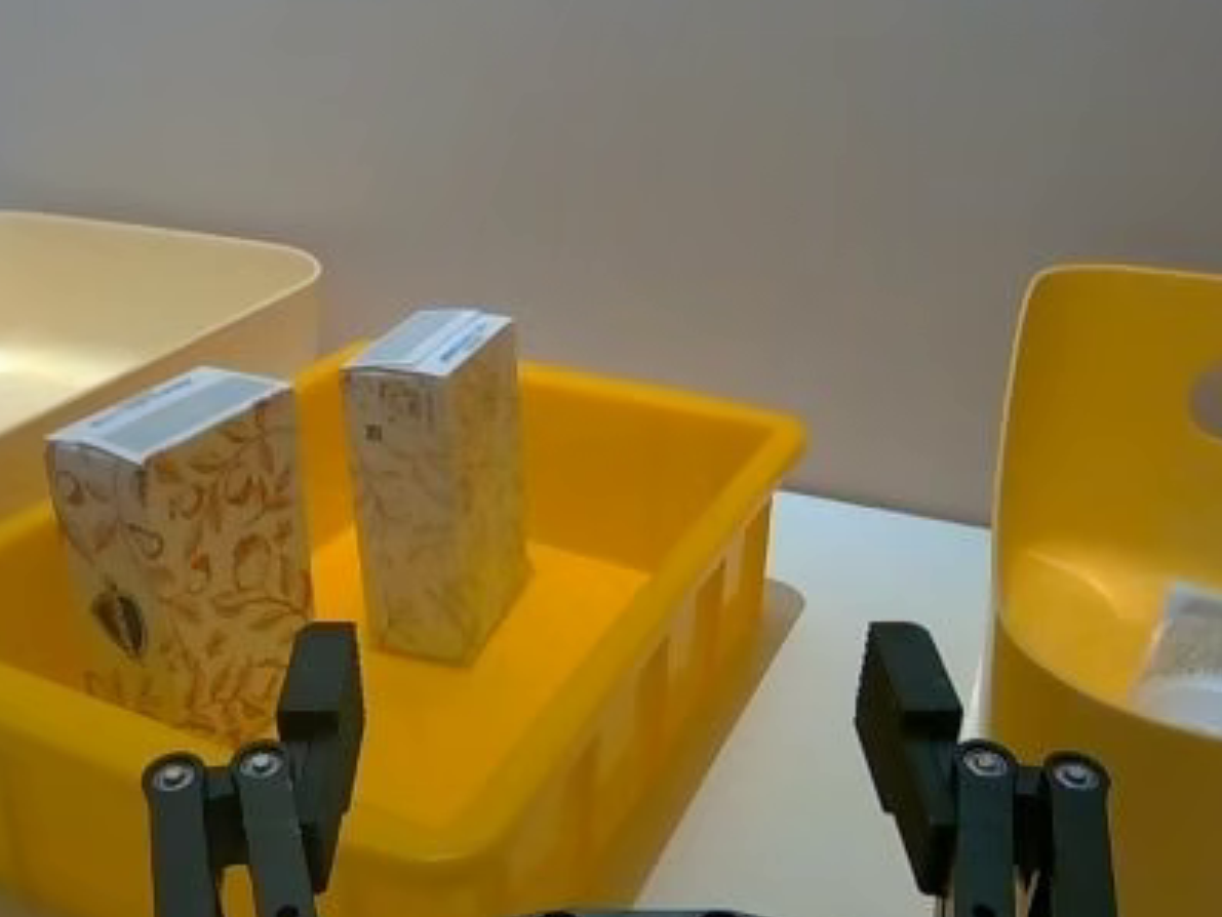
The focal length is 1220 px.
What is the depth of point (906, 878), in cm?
31.7
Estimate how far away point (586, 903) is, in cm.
31.0
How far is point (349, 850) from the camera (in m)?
0.22
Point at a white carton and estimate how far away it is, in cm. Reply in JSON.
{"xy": [429, 398], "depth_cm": 35.3}
